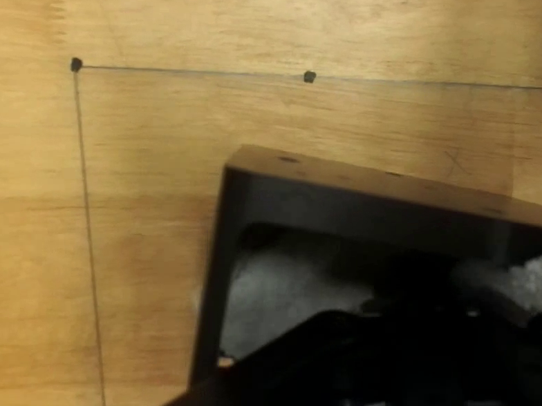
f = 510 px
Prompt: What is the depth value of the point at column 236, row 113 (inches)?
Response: 9.3in.

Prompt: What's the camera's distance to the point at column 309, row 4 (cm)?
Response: 22.9cm.

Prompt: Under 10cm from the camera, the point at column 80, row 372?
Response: No.

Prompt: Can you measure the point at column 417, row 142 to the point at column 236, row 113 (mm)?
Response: 87mm.

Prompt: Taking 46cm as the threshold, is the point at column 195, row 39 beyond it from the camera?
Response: No.

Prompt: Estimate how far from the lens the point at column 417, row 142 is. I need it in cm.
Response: 23.9cm.

